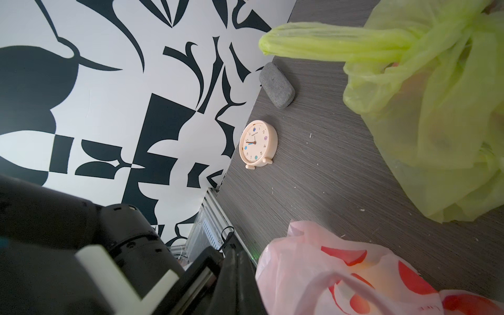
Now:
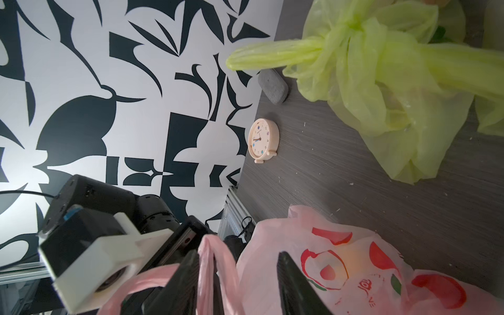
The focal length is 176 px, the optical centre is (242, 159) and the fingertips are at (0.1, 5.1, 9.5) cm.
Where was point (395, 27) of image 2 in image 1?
out of view
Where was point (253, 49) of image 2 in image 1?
[308, 30]
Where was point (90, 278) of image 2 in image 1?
out of view
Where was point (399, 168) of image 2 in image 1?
[440, 207]
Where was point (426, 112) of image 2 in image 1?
out of view
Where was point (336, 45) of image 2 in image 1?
[447, 45]
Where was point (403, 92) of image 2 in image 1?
out of view
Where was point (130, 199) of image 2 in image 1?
[88, 214]
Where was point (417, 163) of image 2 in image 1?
[465, 205]
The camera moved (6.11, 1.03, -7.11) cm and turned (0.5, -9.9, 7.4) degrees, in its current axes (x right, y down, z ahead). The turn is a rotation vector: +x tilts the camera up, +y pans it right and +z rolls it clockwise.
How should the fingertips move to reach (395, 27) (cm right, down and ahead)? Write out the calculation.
Match in image 1: out of view, so can't triangulate
Depth by eye ≈ 15.9 cm
Right of the camera ≈ 13.8 cm
Down from the camera ≈ -11.1 cm
From the fingertips = (right, down, depth) - fingertips = (13.8, -11.1, 15.9) - (0.1, 5.1, 9.5) = (13.7, -16.2, 6.4) cm
Between the fingers? no
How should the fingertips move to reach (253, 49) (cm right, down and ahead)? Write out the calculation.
Match in image 1: (308, 30)
Lens distortion: small
Without the rotation = (308, 30) rotated by (-0.5, 9.9, -7.4) degrees = (326, 13)
Disparity in x = 326 - 253 = 73 px
Pixels from centre = 326 - 242 = 84 px
Depth = (focal length · move right - pixels from centre · move ahead) / disparity = (176 · 6.11 - 84 · (-7.11)) / 73 = (1075.36 - (-597.24)) / 73 = 1672.6 / 73 = 22.9 cm
Right of the camera ≈ 1.5 cm
Down from the camera ≈ -13.2 cm
From the fingertips = (right, down, depth) - fingertips = (1.5, -13.2, 22.9) - (0.1, 5.1, 9.5) = (1.4, -18.3, 13.4) cm
Between the fingers? no
